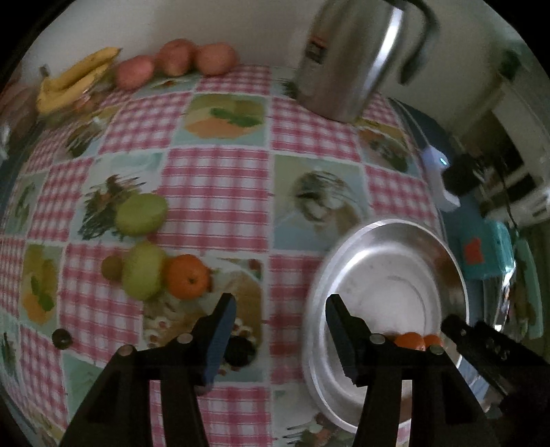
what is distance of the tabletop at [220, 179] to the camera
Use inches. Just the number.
8.4
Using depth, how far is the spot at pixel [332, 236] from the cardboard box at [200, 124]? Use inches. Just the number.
Not in the image
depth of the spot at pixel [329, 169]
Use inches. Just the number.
9.5
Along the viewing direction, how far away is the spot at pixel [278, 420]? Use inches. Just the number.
5.8
